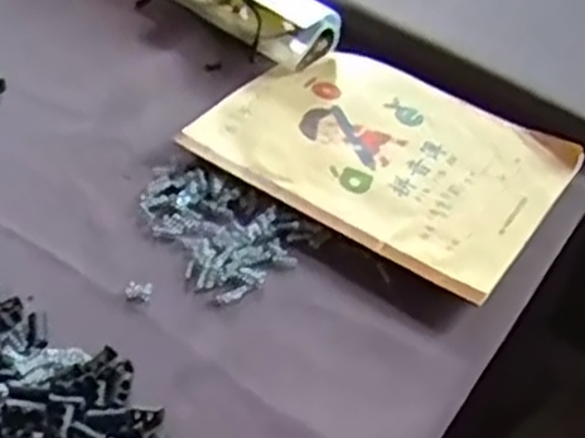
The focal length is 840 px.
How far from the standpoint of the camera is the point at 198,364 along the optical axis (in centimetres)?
42.1

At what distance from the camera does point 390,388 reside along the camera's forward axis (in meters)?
0.424

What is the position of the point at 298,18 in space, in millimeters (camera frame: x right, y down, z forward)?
(4, -138, 589)

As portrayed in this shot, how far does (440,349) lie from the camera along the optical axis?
17.34 inches

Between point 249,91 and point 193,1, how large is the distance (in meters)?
0.105

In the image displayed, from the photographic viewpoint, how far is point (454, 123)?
0.540 m

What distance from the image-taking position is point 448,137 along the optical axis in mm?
531

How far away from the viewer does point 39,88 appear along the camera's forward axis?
0.556 m

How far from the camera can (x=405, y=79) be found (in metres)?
0.561

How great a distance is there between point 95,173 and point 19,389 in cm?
15.5

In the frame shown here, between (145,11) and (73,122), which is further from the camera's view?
(145,11)

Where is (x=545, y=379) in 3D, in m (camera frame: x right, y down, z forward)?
(0.242, 0.154, 0.791)

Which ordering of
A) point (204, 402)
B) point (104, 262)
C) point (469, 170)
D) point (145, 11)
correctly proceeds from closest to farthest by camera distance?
point (204, 402) < point (104, 262) < point (469, 170) < point (145, 11)

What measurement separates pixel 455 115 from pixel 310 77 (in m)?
0.098

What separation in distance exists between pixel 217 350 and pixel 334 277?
8.0cm

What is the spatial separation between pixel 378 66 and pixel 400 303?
19.0cm

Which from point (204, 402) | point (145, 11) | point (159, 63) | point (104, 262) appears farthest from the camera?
point (145, 11)

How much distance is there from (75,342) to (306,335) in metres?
0.117

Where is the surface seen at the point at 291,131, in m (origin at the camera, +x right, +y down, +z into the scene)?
(0.000, -0.054, 0.525)

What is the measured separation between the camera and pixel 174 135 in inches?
20.46

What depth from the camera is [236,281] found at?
18.04 inches

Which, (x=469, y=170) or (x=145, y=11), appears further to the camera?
(x=145, y=11)

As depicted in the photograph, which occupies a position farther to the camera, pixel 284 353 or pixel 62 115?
pixel 62 115
